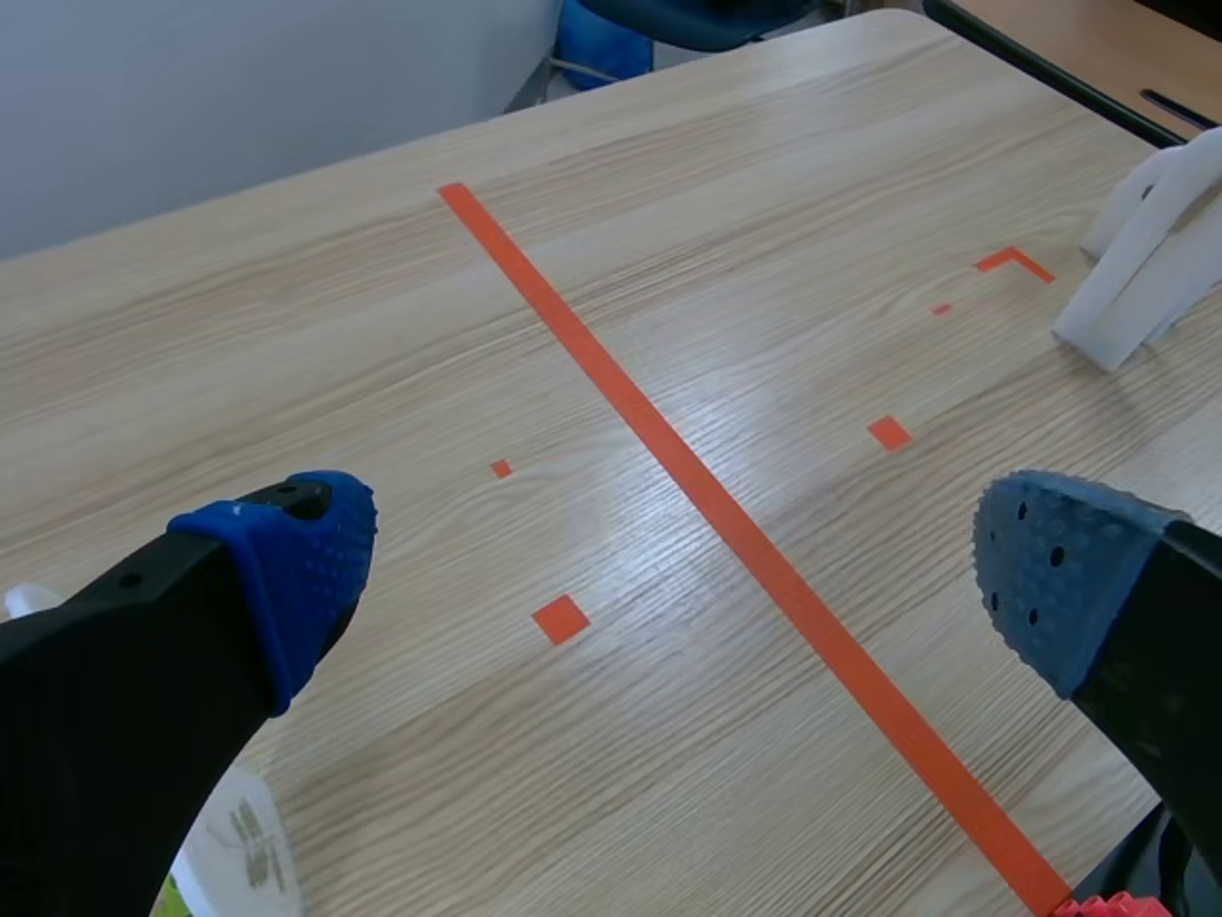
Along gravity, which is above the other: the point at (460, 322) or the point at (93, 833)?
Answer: point at (93, 833)
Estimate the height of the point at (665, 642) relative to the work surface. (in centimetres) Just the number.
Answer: 0.0
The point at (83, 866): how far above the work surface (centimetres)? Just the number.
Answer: 24.7
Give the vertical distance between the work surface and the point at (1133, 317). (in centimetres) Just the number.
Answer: 2.6
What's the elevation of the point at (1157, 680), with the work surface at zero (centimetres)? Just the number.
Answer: 25.0
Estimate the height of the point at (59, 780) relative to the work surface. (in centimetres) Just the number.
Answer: 25.4
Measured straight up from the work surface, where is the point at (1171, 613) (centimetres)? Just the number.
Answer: 25.6
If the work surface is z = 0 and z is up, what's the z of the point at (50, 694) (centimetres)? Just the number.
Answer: 25.9
